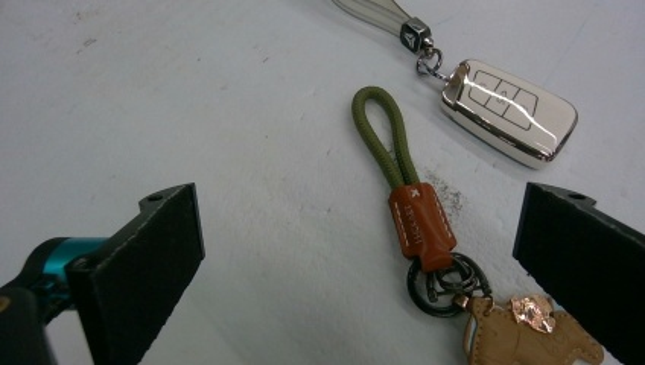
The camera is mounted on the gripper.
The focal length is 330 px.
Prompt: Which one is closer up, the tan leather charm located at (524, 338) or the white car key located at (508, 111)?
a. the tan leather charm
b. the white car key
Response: a.

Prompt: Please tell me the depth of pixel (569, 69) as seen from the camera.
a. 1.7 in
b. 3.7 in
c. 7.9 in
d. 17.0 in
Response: c.

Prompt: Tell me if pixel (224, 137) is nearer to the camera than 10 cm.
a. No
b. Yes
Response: a.

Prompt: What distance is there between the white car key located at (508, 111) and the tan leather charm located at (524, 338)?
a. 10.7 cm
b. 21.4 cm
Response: a.

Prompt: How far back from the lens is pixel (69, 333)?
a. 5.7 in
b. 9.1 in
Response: a.

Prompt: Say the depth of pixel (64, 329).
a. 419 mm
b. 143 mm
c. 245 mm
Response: b.

